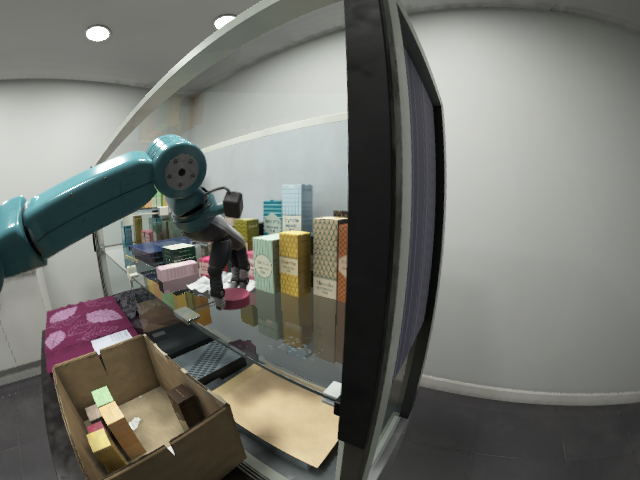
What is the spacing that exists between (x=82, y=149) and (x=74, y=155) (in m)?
0.099

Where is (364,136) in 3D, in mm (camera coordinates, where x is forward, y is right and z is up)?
(149, 28, 65)

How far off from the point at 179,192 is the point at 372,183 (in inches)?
8.38

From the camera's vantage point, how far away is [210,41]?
0.802 ft

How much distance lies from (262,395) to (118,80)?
287.2 centimetres

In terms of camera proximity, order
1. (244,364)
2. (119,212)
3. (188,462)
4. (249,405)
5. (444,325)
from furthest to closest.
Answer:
(444,325) → (244,364) → (249,405) → (188,462) → (119,212)

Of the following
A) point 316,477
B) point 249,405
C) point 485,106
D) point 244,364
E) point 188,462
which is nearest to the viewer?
point 188,462

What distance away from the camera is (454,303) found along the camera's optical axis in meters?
1.282

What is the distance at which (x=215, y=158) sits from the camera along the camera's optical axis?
37.16 inches

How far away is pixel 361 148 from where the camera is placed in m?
0.151

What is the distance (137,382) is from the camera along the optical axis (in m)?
0.490

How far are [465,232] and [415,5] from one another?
145.6cm

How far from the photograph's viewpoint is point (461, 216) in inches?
47.67

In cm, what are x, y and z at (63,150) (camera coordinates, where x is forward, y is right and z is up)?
(132.2, -231.1, 80.6)

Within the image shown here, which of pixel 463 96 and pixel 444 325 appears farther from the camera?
pixel 444 325

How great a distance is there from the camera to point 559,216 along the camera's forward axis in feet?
2.929

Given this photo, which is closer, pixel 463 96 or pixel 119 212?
pixel 119 212

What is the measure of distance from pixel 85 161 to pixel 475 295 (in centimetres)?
324.1

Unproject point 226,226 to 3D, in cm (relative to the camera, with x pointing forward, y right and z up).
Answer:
(33.7, -13.1, 1.9)

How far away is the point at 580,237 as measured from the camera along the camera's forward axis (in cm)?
82.6

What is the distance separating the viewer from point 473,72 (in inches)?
39.91

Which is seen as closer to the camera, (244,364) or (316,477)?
(316,477)

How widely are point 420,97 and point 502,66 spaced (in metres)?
1.270
